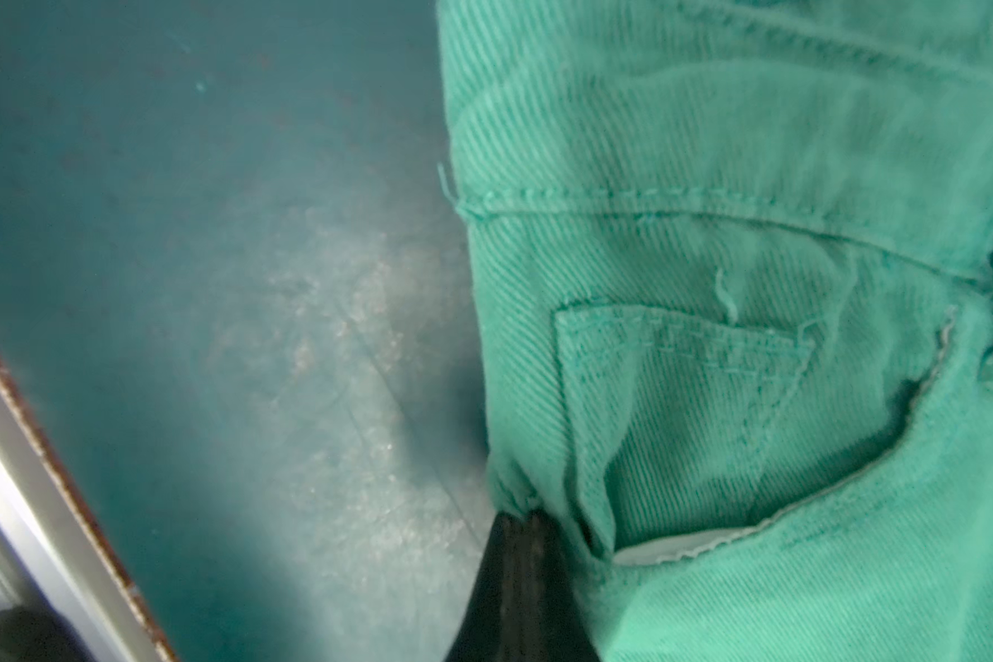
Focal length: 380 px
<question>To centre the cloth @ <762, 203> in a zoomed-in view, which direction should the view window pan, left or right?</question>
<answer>right</answer>
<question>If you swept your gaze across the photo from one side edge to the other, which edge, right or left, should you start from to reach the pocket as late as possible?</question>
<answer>left</answer>
